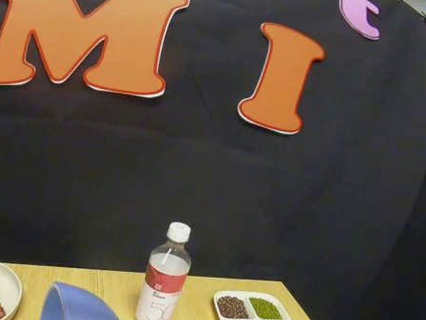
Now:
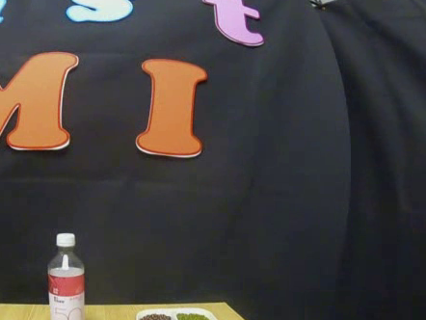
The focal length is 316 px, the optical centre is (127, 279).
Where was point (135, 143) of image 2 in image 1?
[237, 107]
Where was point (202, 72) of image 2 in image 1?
[320, 51]
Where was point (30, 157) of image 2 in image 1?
[111, 101]
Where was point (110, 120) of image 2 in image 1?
[214, 76]
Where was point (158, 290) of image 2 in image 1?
[220, 258]
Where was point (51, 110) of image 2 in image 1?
[147, 51]
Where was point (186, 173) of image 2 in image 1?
[280, 149]
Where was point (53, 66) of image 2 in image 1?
[156, 1]
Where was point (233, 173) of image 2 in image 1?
[320, 159]
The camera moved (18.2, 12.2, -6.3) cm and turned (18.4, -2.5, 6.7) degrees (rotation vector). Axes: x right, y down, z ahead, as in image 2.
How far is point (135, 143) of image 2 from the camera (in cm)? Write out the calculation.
In image 1: (237, 107)
Lens distortion: too large to triangulate
Estimated depth ≈ 65.4 cm
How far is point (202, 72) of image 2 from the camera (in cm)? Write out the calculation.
In image 1: (320, 51)
Lens distortion: too large to triangulate
Estimated depth ≈ 59.7 cm
